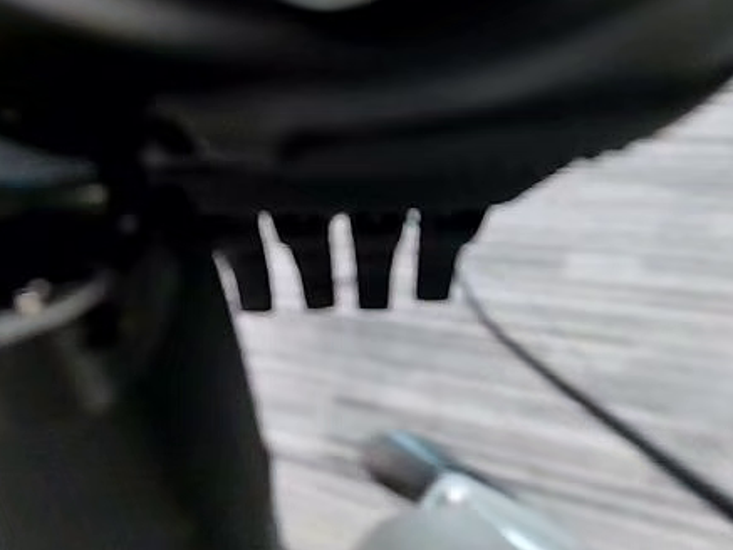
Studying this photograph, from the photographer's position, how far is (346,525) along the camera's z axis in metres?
0.60

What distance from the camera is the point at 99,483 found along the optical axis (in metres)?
0.05

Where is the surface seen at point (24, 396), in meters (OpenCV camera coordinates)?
(-0.032, 0.011, 0.047)

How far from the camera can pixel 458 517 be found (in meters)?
0.19

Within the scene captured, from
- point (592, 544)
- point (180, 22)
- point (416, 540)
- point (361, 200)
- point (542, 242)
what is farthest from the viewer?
point (542, 242)

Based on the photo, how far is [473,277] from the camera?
2.141 ft

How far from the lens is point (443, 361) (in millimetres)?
631

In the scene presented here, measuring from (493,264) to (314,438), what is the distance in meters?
0.33

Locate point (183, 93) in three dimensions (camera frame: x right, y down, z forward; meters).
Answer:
(-0.017, -0.017, 0.048)

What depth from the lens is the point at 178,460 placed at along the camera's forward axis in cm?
5.5

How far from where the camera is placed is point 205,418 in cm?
5.7

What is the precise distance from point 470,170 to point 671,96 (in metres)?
0.02

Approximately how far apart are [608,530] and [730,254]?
0.33m

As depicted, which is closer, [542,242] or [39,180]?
[39,180]

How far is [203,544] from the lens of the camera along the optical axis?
59mm

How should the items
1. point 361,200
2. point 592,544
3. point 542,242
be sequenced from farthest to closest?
point 542,242
point 592,544
point 361,200

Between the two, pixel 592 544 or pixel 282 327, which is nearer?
pixel 592 544

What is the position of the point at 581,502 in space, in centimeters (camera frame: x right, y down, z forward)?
(23.2, 24.6, 53.1)

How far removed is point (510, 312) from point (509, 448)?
0.532ft

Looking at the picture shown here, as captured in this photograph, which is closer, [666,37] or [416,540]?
[666,37]

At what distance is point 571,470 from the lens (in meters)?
0.54

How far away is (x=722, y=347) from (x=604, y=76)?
61.2 cm

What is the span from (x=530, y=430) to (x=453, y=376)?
10.9 cm
